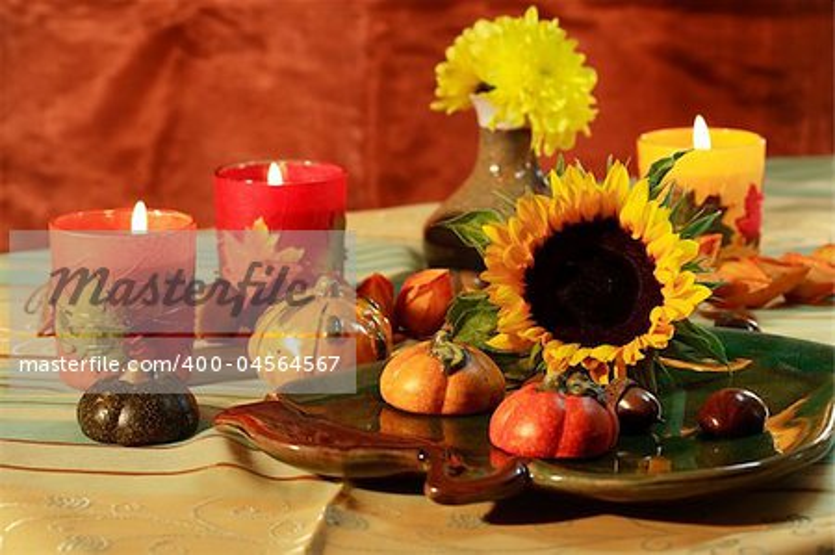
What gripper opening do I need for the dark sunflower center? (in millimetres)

64 millimetres

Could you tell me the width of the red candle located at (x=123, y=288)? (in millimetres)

70 millimetres

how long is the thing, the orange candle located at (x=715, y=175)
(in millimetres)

78 millimetres

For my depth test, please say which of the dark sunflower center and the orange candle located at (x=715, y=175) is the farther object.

the orange candle

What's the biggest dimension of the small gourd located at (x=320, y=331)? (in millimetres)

69 millimetres

